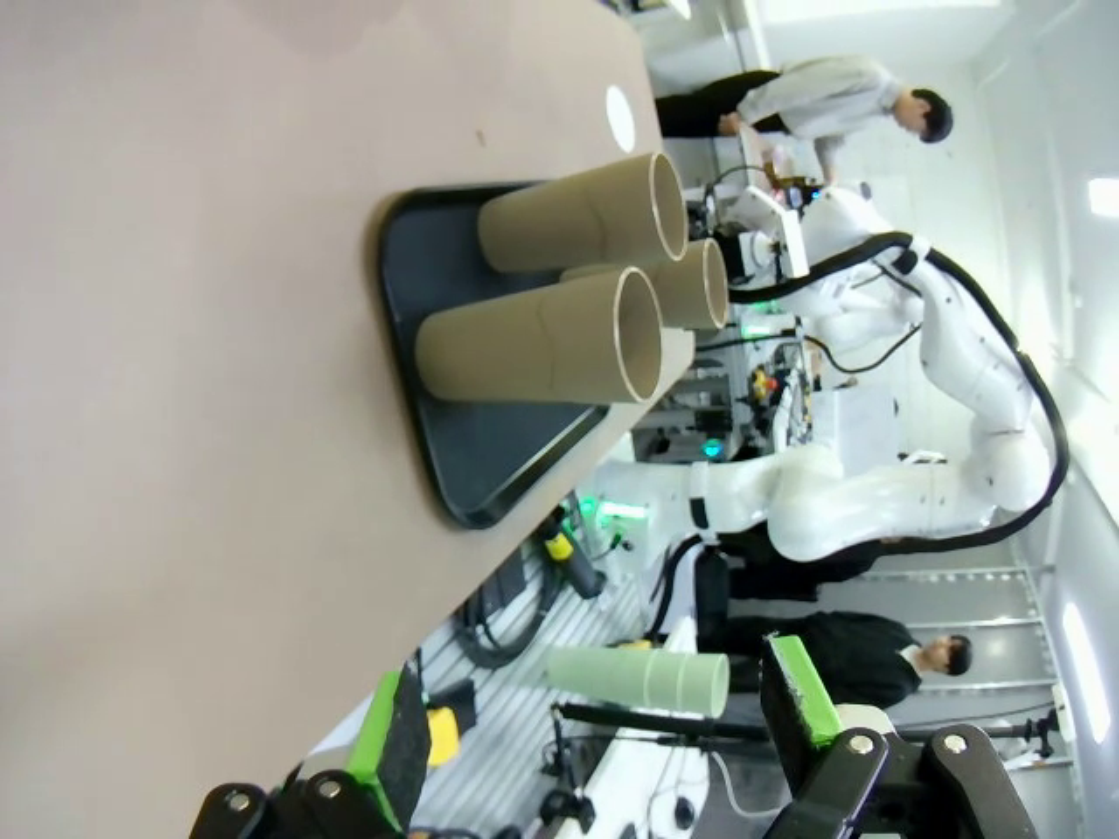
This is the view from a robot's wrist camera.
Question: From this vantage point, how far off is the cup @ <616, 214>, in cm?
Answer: 44.4 cm

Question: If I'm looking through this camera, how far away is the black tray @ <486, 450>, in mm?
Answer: 516 mm

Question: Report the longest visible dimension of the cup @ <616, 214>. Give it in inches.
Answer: 6.7 in

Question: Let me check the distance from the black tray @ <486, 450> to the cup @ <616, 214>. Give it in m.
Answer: 0.213 m

